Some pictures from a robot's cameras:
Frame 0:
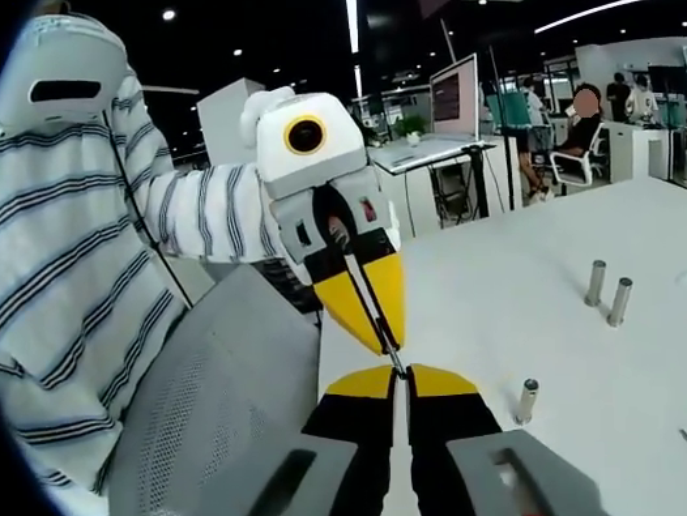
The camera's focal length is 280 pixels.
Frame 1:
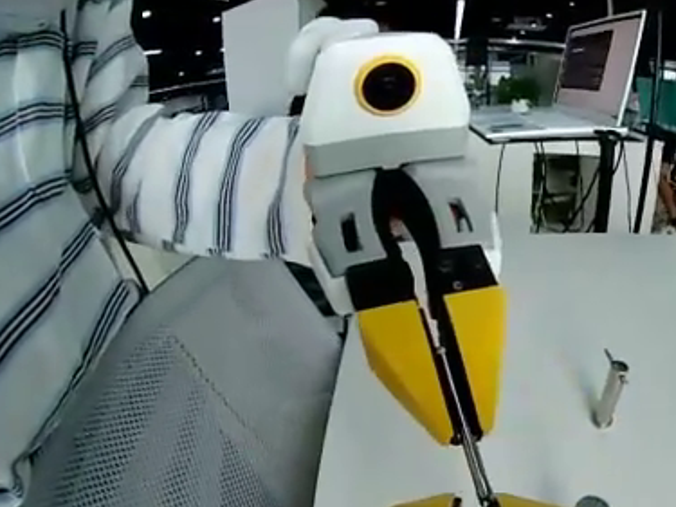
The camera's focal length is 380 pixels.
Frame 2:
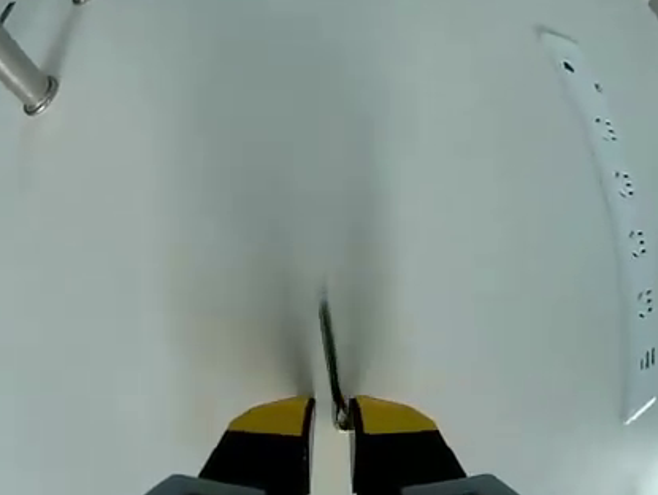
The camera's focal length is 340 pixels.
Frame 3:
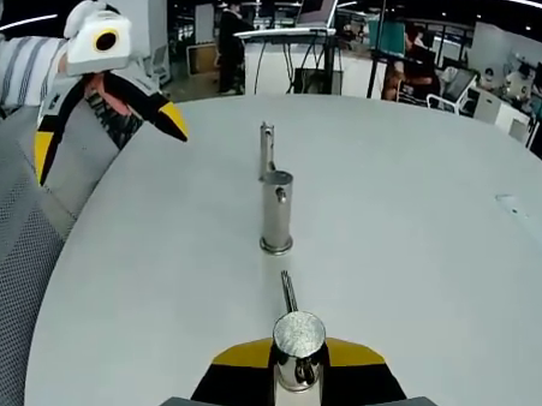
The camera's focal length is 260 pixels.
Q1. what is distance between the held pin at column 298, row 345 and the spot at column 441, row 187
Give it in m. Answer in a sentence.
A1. The distance is about 0.30 meters.

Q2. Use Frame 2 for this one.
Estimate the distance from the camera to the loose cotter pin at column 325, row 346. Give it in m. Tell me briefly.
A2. About 0.13 meters.

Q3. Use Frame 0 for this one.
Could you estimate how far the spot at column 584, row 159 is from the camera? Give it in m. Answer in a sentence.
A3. The spot at column 584, row 159 sits about 1.45 meters away.

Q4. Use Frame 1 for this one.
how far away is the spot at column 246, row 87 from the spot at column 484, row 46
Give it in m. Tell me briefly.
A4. Approximately 2.97 meters.

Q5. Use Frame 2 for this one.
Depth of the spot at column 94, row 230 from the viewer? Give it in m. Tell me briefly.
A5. 0.12 meters or so.

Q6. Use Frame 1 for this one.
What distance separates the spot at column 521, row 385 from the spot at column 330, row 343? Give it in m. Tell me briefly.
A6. Straight line: 0.20 meters.

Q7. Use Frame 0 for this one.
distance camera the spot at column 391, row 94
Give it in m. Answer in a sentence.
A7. Its depth is about 4.51 meters.

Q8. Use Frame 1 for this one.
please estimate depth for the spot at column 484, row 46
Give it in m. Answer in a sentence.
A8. That's 4.31 meters.

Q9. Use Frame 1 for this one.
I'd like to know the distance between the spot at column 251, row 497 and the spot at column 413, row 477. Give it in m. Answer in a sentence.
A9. I get 0.13 meters.

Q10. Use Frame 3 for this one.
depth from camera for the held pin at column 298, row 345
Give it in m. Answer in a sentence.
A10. The camera is 0.09 meters from the held pin at column 298, row 345.

